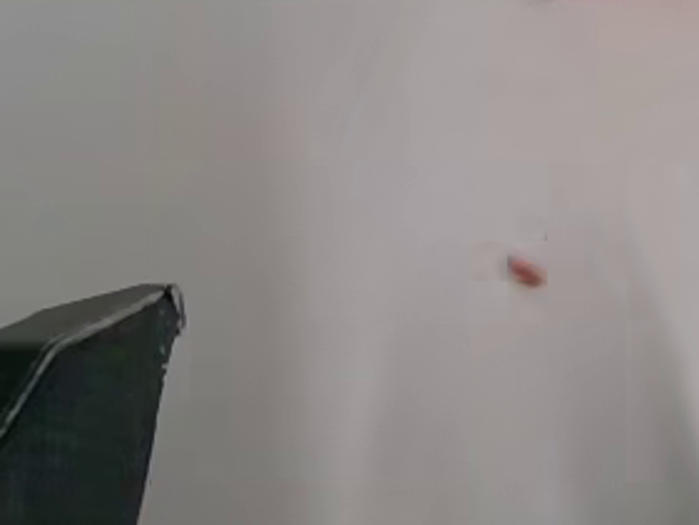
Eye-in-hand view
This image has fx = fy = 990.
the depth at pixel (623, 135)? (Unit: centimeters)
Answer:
16.6 centimeters
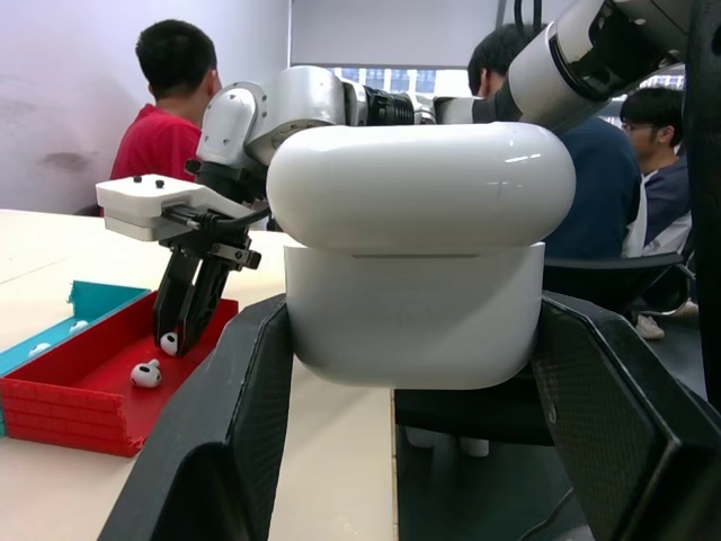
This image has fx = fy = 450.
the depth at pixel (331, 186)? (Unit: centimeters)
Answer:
7.4 centimeters
